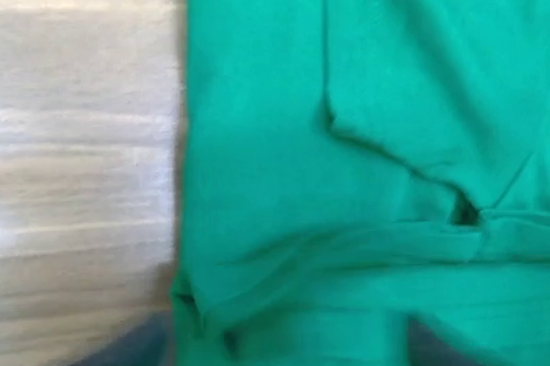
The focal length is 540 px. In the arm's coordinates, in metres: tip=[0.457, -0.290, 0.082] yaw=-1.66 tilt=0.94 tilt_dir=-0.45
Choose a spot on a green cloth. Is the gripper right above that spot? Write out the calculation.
Green cloth: at (406, 88)
Where the gripper would land: (228, 304)
Gap right in the image ≈ 0.081 m
Gap up in the image ≈ 0.088 m
Image right, in the arm's axes = (cos(yaw), sin(yaw)) = (cos(-1.66), sin(-1.66)) = (-0.089, -0.996)
Image up, in the arm's axes = (-sin(yaw), cos(yaw)) = (0.996, -0.089)
Move = gap right × image right + gap up × image up = 0.081 × (-0.089, -0.996) + 0.088 × (0.996, -0.089) = (0.080, -0.089) m
New position = tip + move = (0.457, -0.290) + (0.080, -0.089) = (0.537, -0.379) m
Distance to move = √(0.080² + (-0.089)²) = 0.120 m
Lined up (within 0.02 m)? 0.120 ≥ 0.02, so no
